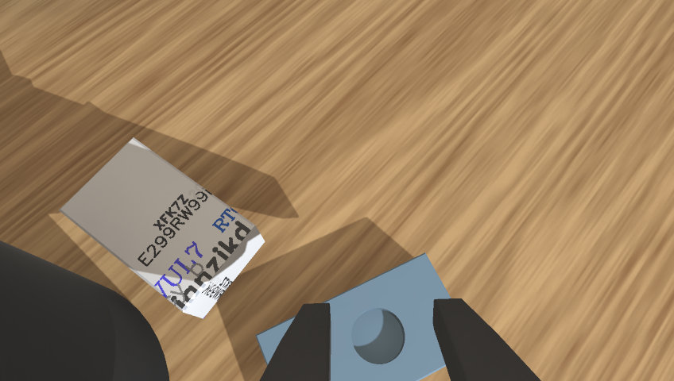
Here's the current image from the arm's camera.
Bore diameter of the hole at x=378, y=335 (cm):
1.8
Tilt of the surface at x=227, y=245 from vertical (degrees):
89
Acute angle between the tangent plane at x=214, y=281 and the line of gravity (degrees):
1
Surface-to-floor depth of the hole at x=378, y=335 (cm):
0.5
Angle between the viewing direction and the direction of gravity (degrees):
22
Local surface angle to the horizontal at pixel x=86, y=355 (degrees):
87
